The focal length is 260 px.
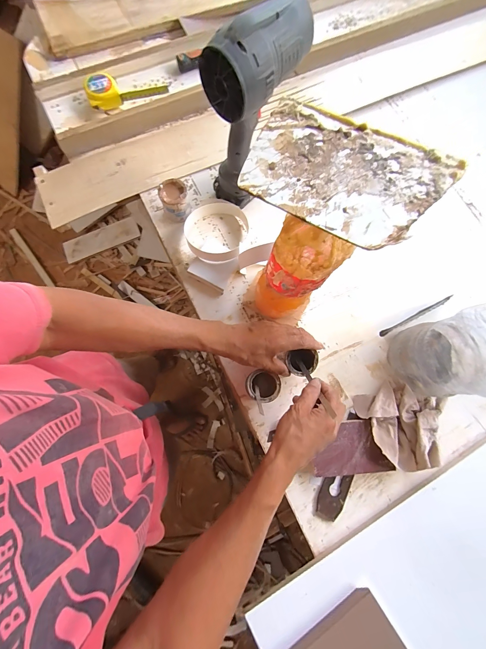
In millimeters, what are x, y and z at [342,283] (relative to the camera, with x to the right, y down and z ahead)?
(196, -81, 520)

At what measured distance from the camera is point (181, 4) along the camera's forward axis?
647 mm

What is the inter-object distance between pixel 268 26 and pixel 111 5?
0.621 m

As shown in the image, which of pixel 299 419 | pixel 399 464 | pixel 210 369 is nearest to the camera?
pixel 299 419

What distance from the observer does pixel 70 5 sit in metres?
0.628

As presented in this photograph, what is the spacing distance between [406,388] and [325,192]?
0.409m

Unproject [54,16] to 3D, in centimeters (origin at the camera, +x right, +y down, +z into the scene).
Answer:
(-43.0, -70.0, 60.2)

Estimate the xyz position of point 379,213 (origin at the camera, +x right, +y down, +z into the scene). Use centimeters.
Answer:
(8.9, -7.2, 17.3)

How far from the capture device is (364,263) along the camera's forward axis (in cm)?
52.3

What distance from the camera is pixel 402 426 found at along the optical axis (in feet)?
1.448

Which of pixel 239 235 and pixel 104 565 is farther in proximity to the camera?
pixel 239 235

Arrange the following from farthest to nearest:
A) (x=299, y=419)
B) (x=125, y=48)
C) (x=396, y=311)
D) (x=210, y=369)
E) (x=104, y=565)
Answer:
(x=210, y=369), (x=125, y=48), (x=396, y=311), (x=299, y=419), (x=104, y=565)

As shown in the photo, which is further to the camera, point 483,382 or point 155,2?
point 155,2

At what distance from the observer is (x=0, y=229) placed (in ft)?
4.459

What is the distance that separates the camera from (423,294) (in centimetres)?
52.2

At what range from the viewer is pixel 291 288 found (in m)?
0.336

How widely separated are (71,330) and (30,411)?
10.0 cm

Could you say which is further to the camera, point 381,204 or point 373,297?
point 373,297

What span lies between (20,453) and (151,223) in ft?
4.164

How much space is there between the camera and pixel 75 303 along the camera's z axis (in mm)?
290

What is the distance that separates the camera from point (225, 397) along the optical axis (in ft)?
3.940

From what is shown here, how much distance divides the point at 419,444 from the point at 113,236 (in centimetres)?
144.8

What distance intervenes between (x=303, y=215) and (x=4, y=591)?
0.940 ft
